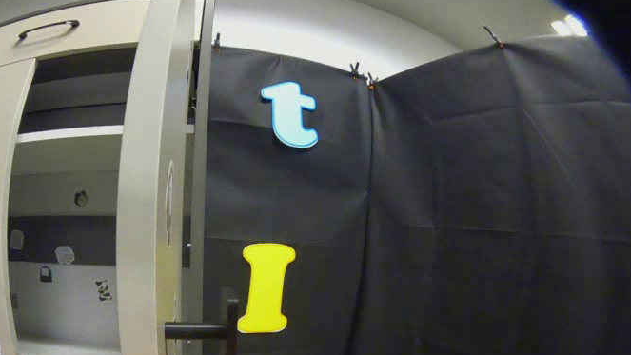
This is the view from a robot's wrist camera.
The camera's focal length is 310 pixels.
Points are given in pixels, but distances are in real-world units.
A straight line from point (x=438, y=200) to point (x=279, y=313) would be 0.58 metres long.
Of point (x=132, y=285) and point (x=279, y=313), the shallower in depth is point (x=132, y=285).
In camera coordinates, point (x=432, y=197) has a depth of 0.82 metres.
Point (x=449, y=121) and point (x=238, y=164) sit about 0.63 metres from each other.
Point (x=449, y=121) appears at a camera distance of 0.82 metres.
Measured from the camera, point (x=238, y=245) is 0.77 metres away.
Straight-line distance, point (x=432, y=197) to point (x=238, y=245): 0.56 metres.
